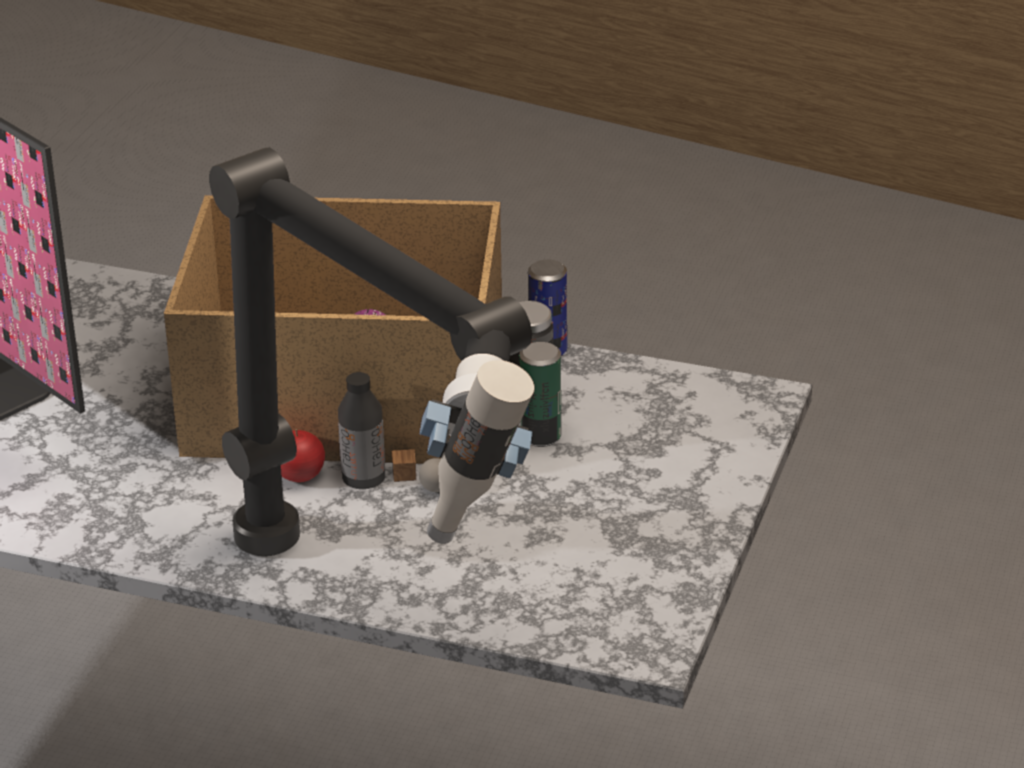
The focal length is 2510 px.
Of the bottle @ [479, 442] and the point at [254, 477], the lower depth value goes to the bottle @ [479, 442].
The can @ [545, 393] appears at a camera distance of three hundred twenty-two centimetres.
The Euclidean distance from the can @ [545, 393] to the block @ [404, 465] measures twenty centimetres.
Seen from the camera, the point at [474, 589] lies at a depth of three hundred two centimetres.
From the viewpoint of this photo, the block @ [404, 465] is three hundred nineteen centimetres away.
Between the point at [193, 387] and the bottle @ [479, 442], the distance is seventy-four centimetres.
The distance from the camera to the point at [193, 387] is three hundred twenty centimetres.
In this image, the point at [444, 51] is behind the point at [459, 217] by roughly two hundred seventy-eight centimetres.
